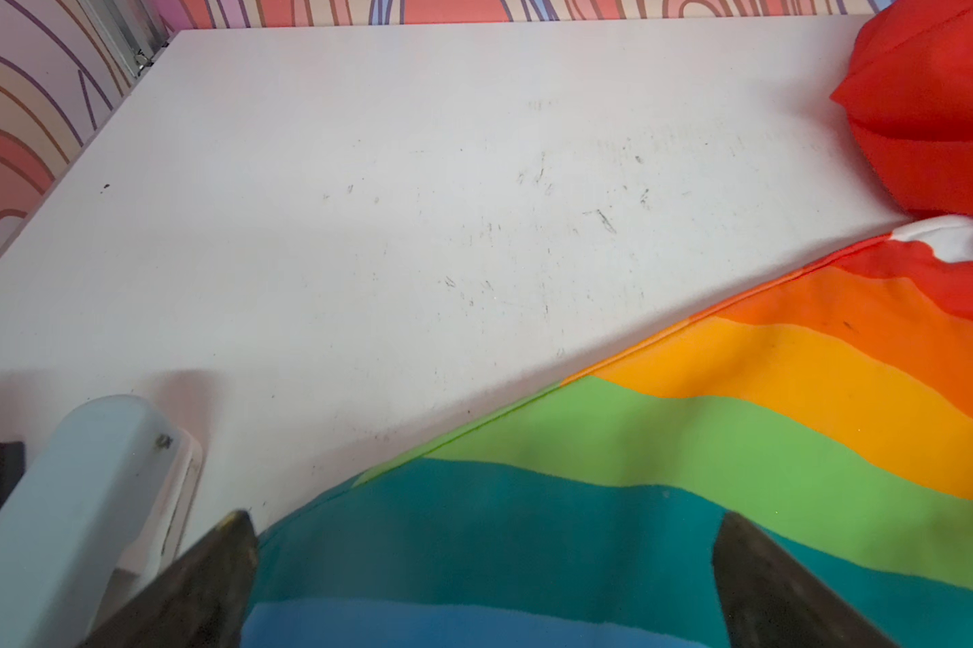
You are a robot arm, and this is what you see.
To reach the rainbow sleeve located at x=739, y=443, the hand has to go right.
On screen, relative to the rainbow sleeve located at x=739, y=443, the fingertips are lower.
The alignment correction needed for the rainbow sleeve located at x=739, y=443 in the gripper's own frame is 8.5 cm right and 2.2 cm down.
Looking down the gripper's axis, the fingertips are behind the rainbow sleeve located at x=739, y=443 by 4.6 cm.
